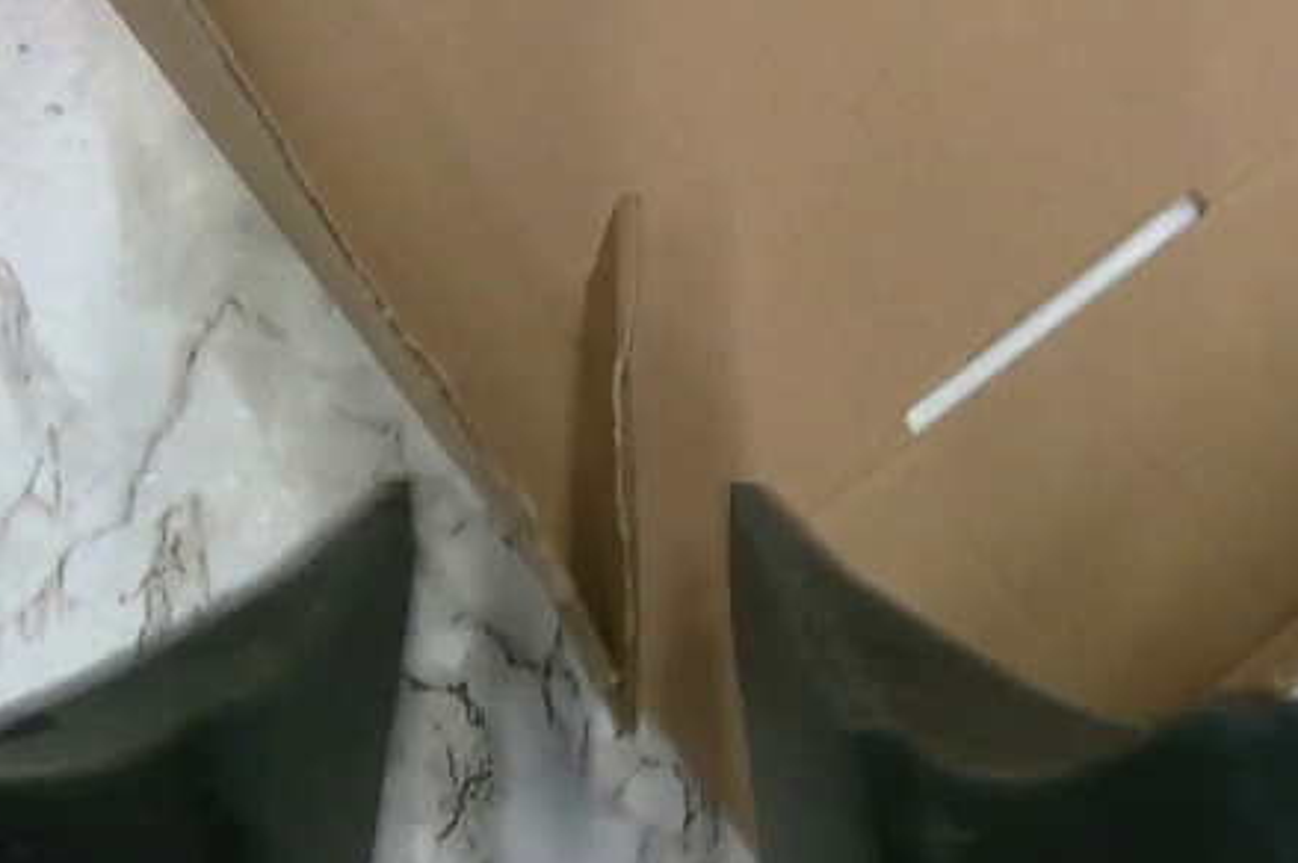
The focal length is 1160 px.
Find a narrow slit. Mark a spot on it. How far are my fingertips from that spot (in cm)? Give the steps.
Where the fingertips would meet: at (575, 512), depth ≈ 14.9 cm
Narrow slit: at (1054, 314), depth ≈ 18.1 cm
Forward = object depth - fingertip depth = 18.1 - 14.9 = 3.2 cm
Right of the fingertips ≈ 7.4 cm
Down from the fingertips ≈ -2.7 cm
Total distance = √(forward² + right² + down²) = √(3.2² + 7.4² + (-2.7)²) = 8.5 cm
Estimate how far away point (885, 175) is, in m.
0.182
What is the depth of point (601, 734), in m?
0.180
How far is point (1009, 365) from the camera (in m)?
0.181
